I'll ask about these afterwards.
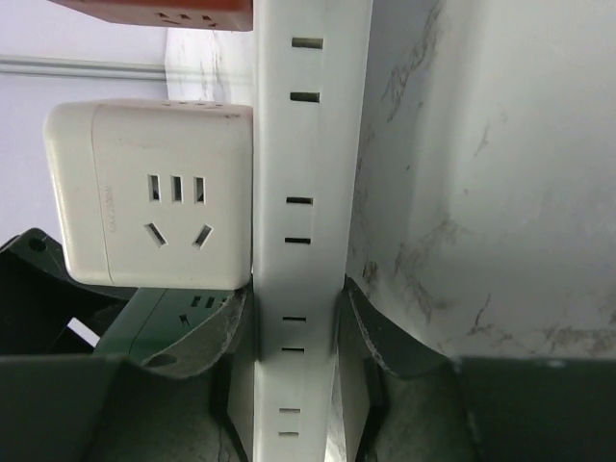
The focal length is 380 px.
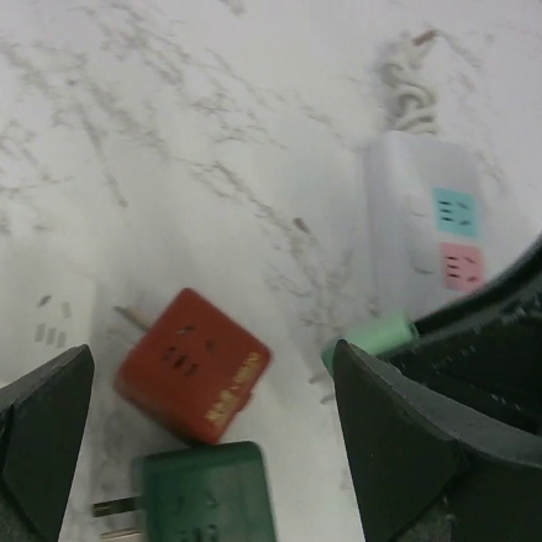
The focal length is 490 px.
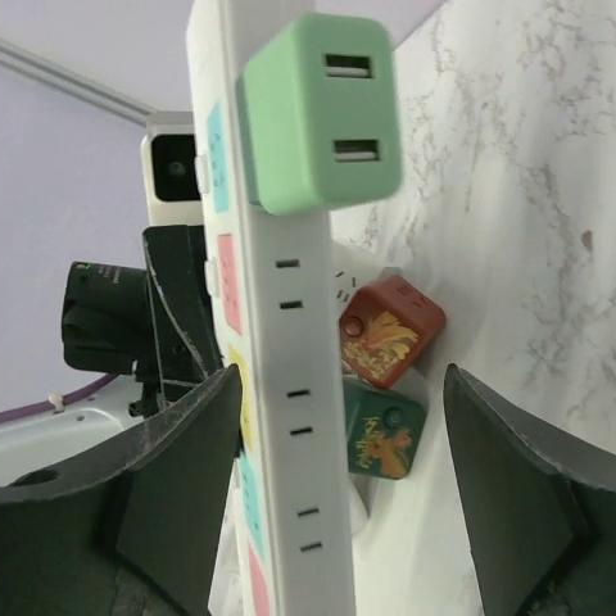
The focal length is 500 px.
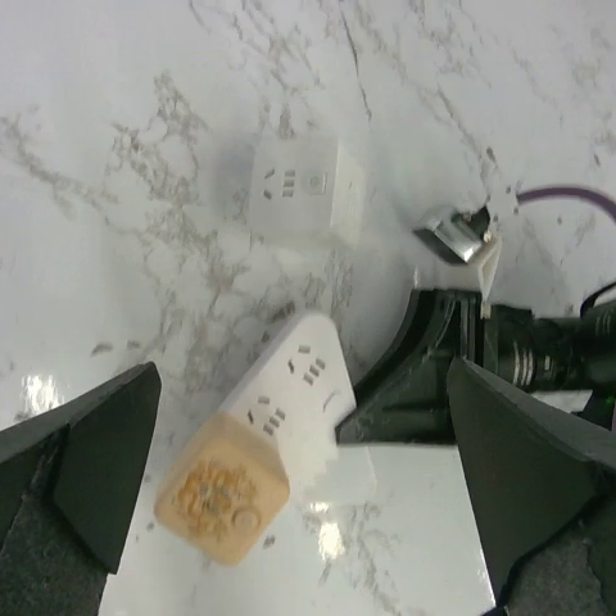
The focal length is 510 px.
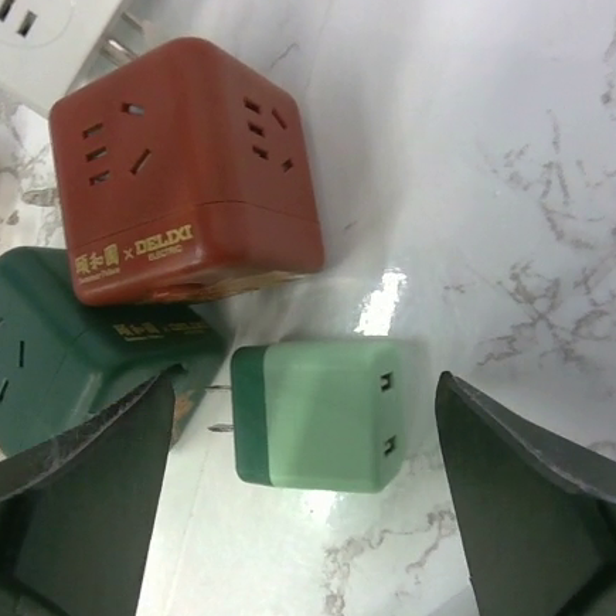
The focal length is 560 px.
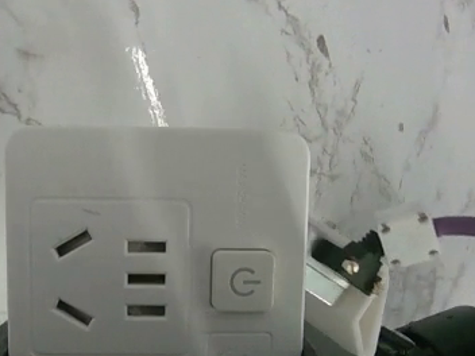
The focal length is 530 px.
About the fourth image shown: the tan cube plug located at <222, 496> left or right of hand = Left.
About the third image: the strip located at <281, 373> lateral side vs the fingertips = Left.
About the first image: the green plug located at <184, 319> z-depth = 15.6 cm.
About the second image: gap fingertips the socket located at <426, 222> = 23.8 cm.
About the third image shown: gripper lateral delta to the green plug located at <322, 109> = Left by 0.4 cm.
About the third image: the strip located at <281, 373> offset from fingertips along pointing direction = 0.6 cm.
